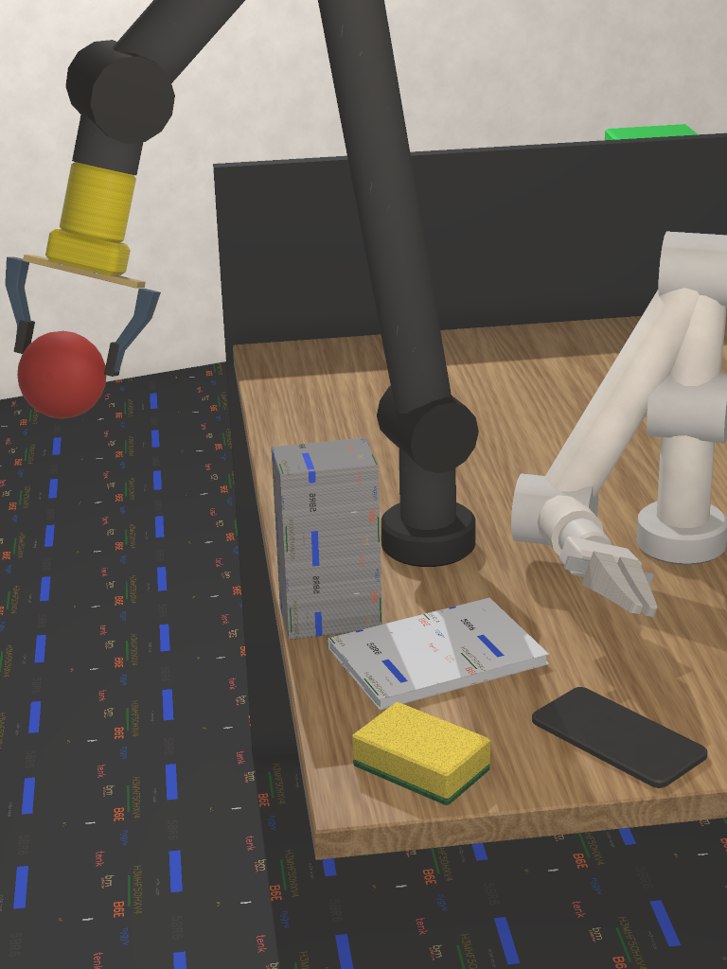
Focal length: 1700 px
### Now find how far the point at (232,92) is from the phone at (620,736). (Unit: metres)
2.77 metres

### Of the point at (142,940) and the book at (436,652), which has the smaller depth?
the book at (436,652)

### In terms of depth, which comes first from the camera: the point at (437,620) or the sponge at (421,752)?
the sponge at (421,752)

